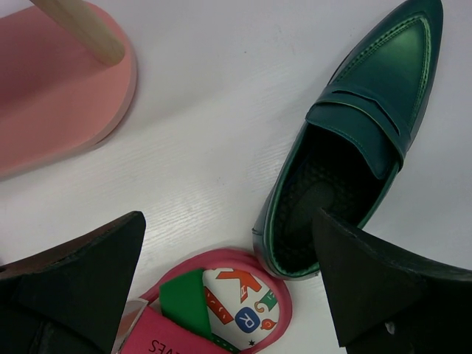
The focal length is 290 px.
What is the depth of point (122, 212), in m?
0.33
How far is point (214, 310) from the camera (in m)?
0.27
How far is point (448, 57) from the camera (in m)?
0.30
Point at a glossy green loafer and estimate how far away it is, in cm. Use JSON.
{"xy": [343, 164], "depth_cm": 27.0}
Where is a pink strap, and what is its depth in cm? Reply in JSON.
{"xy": [156, 335], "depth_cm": 24.2}
